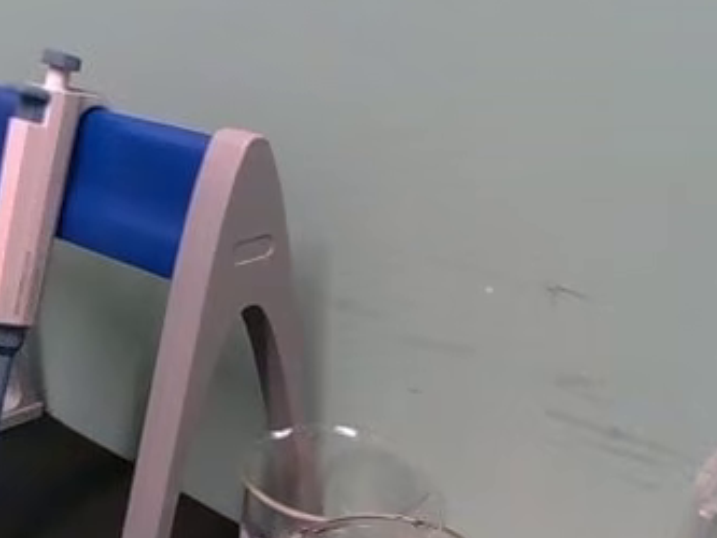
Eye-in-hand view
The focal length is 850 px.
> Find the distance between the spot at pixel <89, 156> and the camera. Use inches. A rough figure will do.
17 inches
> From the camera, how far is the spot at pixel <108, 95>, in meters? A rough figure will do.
0.56 meters
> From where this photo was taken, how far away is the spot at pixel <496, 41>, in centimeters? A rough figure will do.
39 centimeters
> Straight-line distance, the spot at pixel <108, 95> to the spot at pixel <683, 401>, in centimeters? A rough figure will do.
39 centimeters
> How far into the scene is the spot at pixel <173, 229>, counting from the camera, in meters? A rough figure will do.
0.39 meters
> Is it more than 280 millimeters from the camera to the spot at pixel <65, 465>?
yes
